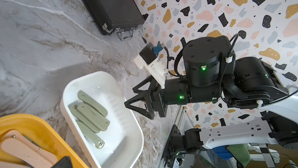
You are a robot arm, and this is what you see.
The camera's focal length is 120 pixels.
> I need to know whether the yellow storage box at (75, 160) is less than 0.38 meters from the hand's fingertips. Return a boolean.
true
